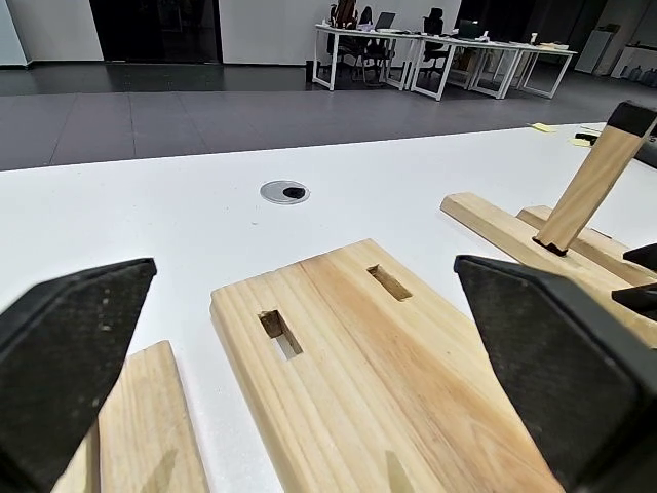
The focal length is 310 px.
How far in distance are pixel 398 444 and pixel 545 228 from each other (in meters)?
0.281

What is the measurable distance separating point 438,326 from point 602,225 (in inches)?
13.80

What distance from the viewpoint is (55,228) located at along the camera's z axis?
28.7 centimetres

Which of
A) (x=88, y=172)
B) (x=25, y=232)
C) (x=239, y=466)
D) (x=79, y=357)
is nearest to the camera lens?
(x=79, y=357)

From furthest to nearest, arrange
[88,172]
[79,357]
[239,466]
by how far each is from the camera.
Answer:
1. [88,172]
2. [239,466]
3. [79,357]

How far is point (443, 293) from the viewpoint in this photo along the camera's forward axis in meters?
0.265

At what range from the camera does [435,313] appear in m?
0.212

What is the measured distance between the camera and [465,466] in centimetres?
13.7

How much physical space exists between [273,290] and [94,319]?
14.6 cm

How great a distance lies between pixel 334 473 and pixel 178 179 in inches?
14.55

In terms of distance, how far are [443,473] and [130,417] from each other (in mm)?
143

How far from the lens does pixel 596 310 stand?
0.056m

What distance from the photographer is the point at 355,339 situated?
18.7cm

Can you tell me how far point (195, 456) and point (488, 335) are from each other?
0.421 feet

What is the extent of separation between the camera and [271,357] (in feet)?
0.562

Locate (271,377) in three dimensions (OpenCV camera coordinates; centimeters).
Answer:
(-2.8, 6.3, 16.2)

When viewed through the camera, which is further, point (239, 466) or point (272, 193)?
point (272, 193)

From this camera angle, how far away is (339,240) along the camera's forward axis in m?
0.319

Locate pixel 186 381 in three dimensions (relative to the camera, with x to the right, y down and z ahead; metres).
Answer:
(-0.079, 0.071, 0.179)

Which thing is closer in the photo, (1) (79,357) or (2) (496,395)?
(1) (79,357)

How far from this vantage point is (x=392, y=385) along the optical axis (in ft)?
0.538

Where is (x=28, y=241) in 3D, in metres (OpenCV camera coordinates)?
(-0.257, -0.013, 0.268)

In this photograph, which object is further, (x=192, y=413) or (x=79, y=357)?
(x=192, y=413)
